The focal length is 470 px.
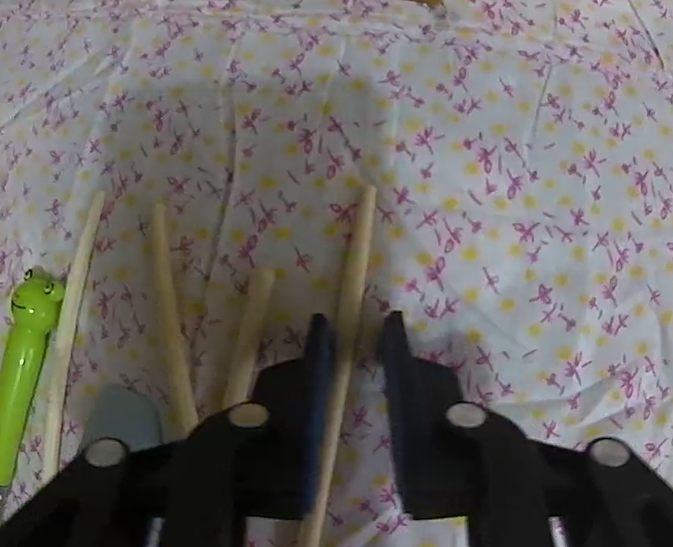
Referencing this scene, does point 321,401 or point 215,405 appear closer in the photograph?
point 321,401

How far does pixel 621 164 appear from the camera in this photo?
134 mm

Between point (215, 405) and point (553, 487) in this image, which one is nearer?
point (553, 487)

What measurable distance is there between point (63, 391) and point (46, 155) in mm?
88

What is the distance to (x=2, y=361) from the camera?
0.13 meters

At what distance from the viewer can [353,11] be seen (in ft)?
0.50

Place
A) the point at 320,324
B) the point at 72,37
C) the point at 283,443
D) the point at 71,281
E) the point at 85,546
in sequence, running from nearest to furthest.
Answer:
the point at 85,546 < the point at 283,443 < the point at 320,324 < the point at 71,281 < the point at 72,37

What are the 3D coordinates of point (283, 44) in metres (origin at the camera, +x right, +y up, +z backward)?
(-0.020, 0.080, -0.152)

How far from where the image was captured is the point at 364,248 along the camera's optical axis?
137 mm

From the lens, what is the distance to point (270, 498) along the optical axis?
2.90 inches

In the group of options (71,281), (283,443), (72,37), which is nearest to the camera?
(283,443)

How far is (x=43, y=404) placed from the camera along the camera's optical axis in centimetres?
13.8

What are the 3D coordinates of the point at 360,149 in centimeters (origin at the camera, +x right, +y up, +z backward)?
(0.7, 3.8, -14.3)

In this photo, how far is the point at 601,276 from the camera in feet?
0.42

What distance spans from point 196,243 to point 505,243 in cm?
9.4

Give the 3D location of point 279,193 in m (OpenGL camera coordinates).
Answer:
(-0.018, 0.024, -0.143)

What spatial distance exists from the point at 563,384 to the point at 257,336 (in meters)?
0.09

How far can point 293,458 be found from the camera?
0.08m

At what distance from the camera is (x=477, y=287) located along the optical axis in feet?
0.44

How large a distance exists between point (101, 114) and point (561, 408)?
0.607ft

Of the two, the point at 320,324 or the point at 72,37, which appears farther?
the point at 72,37

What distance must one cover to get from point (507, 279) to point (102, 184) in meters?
0.14

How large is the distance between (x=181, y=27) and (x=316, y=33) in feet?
0.18
